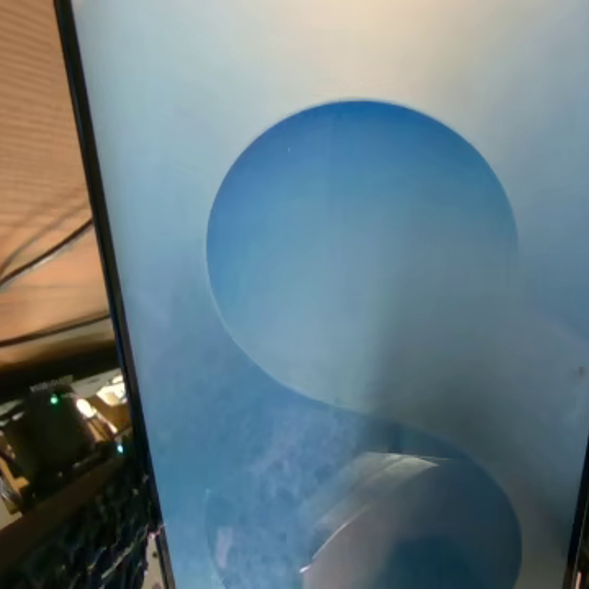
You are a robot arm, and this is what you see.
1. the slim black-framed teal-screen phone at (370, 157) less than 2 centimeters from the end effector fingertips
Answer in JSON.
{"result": false}
